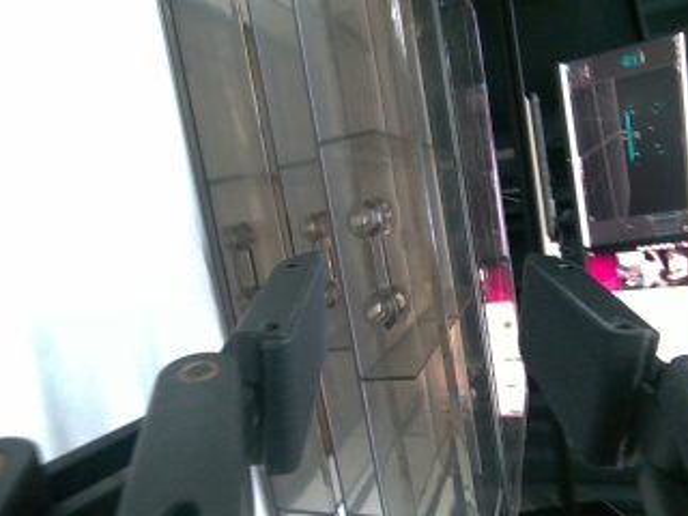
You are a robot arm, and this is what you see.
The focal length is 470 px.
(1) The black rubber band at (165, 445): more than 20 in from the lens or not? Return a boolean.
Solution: This photo doesn't show any black rubber band.
(2) Compute the depth of the spot at pixel (115, 317) in camera coordinates. Report lengths in inches.
Solution: 6.0 in
(3) Locate a metal drawer handle and estimate the distance from the camera (inches).
Solution: (381, 265), 6.3 in
